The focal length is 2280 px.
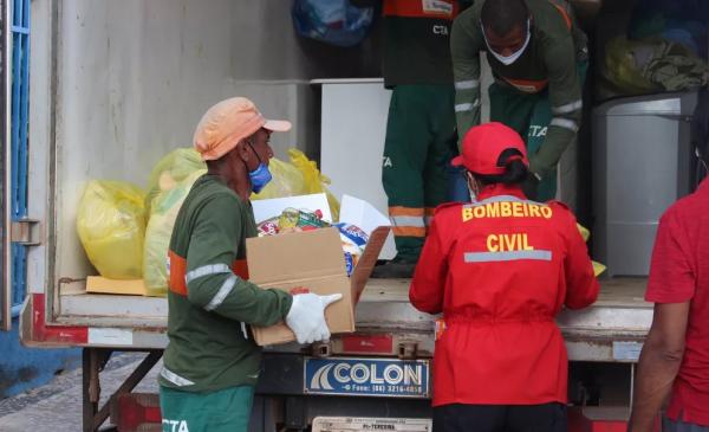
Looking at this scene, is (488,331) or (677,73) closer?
(488,331)

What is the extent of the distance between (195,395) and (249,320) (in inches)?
13.0

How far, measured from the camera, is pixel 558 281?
6.29 meters

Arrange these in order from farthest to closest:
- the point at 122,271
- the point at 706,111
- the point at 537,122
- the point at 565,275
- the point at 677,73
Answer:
1. the point at 677,73
2. the point at 537,122
3. the point at 122,271
4. the point at 565,275
5. the point at 706,111

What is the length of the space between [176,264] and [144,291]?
1.60m

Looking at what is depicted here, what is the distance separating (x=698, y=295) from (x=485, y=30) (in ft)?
12.3

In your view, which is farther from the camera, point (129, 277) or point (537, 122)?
point (537, 122)

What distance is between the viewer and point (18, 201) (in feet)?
45.6

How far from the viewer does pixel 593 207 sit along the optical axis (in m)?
12.2

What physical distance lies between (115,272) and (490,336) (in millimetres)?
2098

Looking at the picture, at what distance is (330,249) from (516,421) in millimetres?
721

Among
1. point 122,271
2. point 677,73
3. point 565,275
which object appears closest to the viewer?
point 565,275

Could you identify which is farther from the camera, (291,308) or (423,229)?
(423,229)

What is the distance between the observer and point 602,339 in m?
6.85

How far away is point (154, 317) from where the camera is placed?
742 cm

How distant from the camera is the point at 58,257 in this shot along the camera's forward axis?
755cm

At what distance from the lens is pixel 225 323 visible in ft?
20.2

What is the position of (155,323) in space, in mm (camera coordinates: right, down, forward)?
(-642, 347, 7340)

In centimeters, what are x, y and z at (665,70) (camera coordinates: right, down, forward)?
(159, -74, 1163)

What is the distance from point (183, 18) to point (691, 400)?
4.42 meters

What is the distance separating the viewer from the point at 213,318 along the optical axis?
614 centimetres

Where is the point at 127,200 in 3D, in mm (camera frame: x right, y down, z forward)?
(-820, -55, 8211)

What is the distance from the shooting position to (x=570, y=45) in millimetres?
8984
